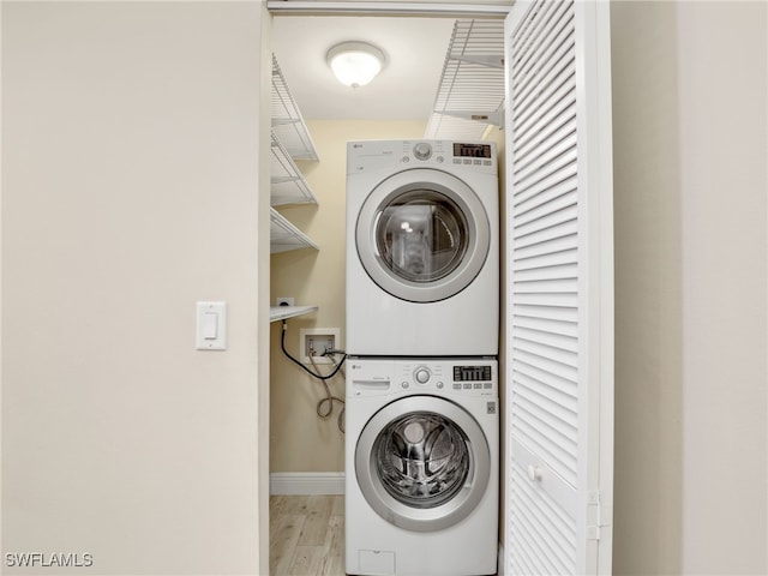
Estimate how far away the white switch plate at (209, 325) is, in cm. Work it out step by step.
Edges: (211, 301), (211, 350)
Actual size ≈ 12.7 cm
Size in pixels = 350 - 301 = 49 px
Focal length ≈ 440 px
Distance from the camera = focal length * actual size / size in pixels = 440 * 12.7 / 49 = 114.0 cm
